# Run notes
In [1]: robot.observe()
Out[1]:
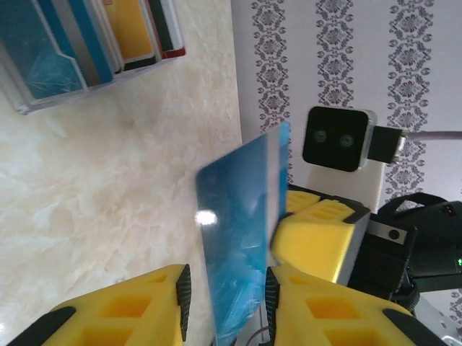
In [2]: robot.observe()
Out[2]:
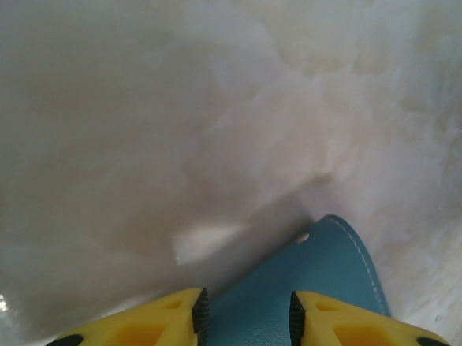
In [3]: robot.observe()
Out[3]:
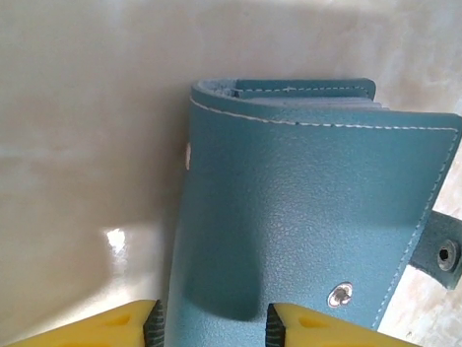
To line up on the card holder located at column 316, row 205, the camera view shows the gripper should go up.
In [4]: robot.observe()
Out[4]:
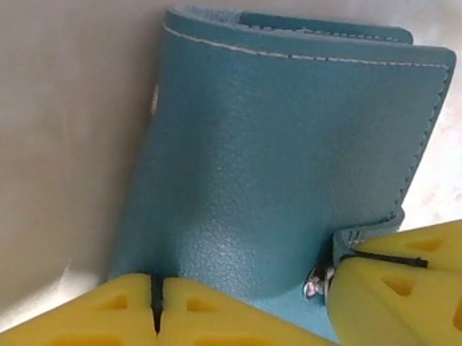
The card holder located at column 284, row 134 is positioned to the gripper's right.
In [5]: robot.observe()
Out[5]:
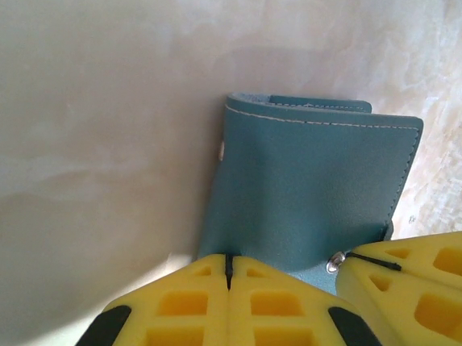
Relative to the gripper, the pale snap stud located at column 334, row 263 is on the right.
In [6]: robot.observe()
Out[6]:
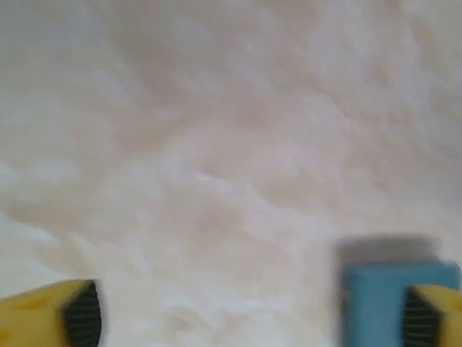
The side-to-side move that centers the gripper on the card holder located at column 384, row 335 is 7 cm right.
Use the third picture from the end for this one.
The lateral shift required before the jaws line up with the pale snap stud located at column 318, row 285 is 3 cm right.
